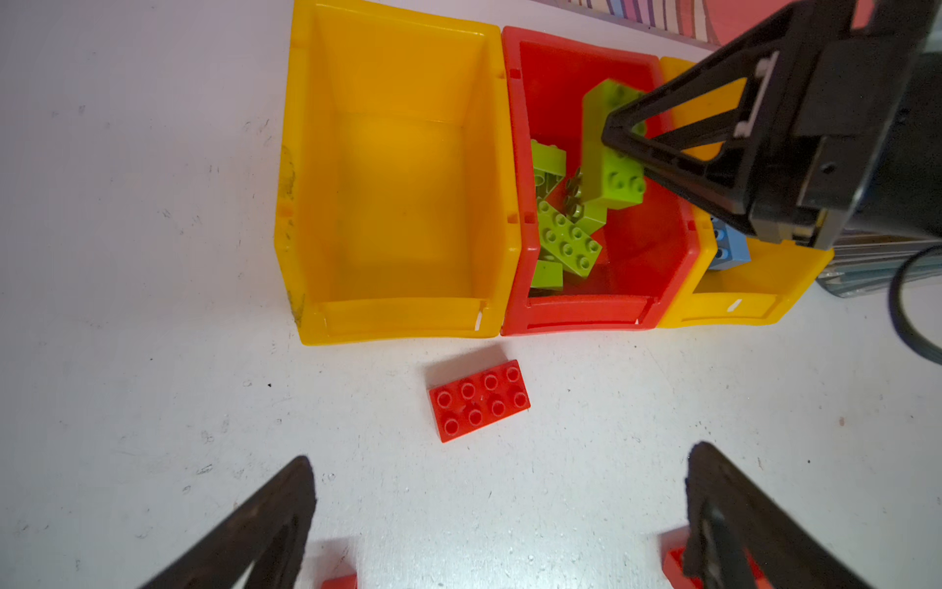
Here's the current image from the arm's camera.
Which one, the red lego @ x=485, y=397 or the yellow bin @ x=397, y=219, is closer to the gripper's fingertips?

the red lego

Considering only the image's vertical axis, to reach the red container @ x=557, y=68, which way does the blue lego @ x=737, y=246 need to move?

up

In which horizontal direction must the blue lego @ x=737, y=246 be translated to be centred in the frame?

left

If the red container @ x=557, y=68 stays put, which way does the yellow bin @ x=397, y=219 go to reach it, right or left?

right

